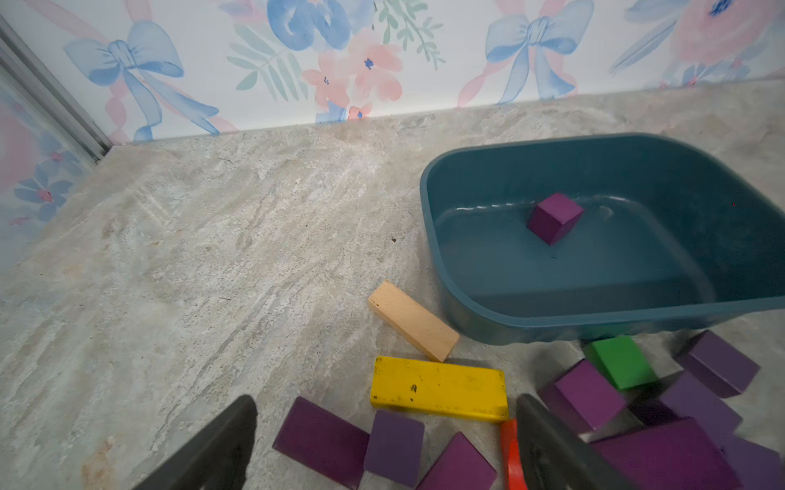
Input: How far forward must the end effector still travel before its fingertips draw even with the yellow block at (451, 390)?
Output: Approximately 6.1 centimeters.
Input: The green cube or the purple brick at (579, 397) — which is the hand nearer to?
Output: The purple brick — that one's closer.
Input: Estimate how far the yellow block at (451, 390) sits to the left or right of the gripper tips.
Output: That's 4.3 centimeters right.
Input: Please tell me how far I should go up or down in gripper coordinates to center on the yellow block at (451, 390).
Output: It's 7.4 centimeters down in the gripper's frame.
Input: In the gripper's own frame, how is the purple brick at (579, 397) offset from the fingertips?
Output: It's 11.5 centimeters right, 6.1 centimeters down and 4.7 centimeters forward.
